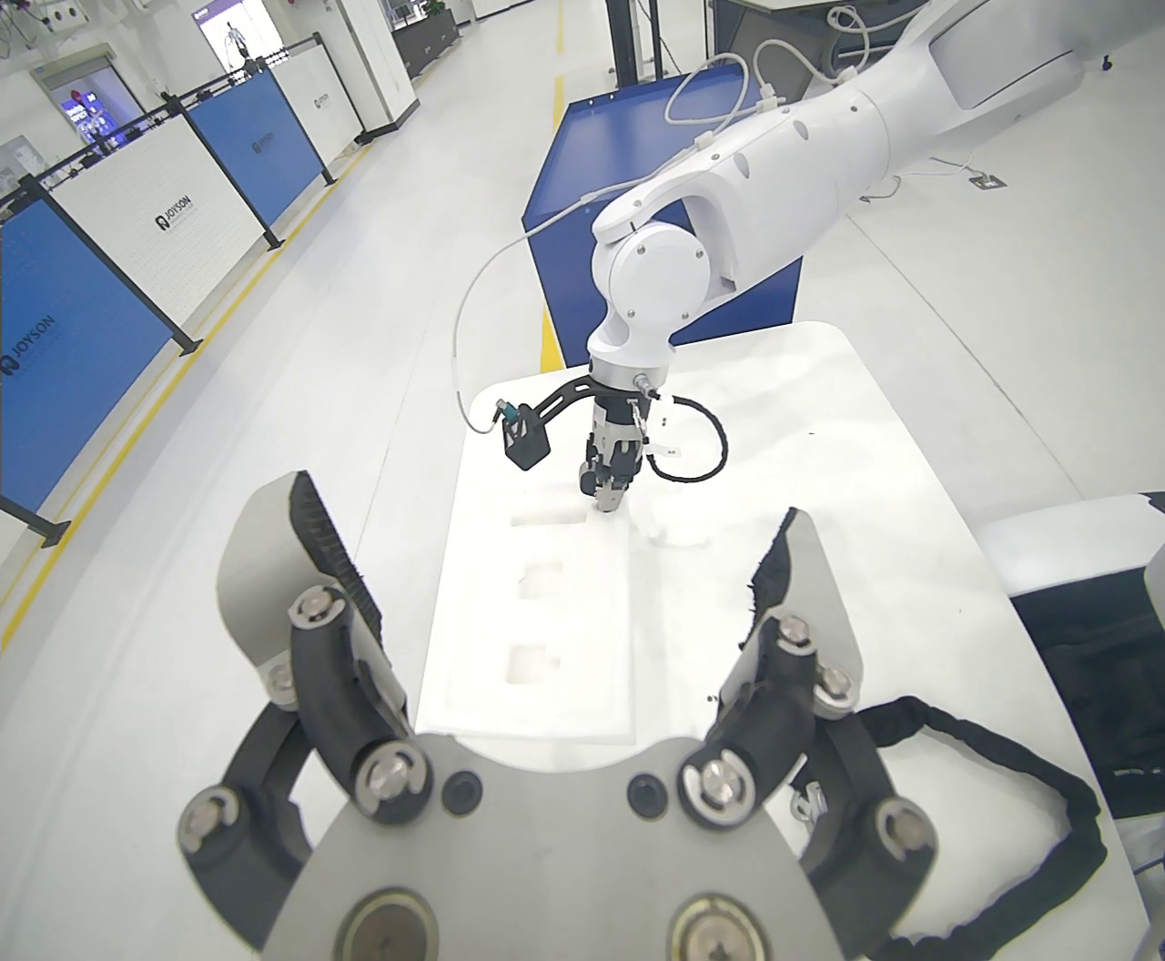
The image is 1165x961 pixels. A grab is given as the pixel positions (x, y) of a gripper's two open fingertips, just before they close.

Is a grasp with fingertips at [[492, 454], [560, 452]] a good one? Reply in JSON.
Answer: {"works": true}

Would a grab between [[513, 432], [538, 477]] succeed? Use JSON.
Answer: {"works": false, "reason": "finger_hits_object"}

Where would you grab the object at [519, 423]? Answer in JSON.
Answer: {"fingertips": [[491, 436], [576, 430]]}

